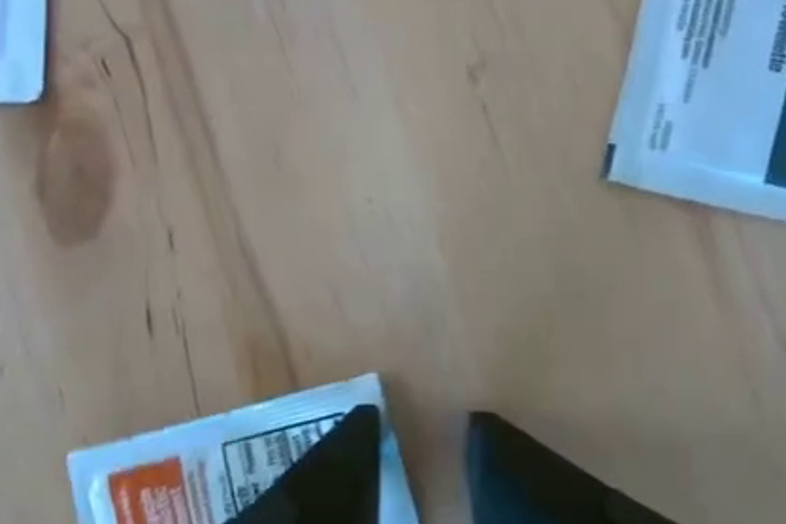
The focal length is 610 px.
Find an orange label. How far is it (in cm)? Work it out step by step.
Position in the image: (151, 500)
Edge pixels: (118, 519), (197, 501)
Apparent size = √((197 - 118)² + (519 - 501)²) = 81 px
Real size ≈ 1.6 cm
Distance = focal length · real size / apparent size = 610 · 1.6 / 81 = 12.0 cm
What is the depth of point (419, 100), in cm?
11.9
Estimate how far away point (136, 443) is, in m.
0.119
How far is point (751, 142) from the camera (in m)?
0.107
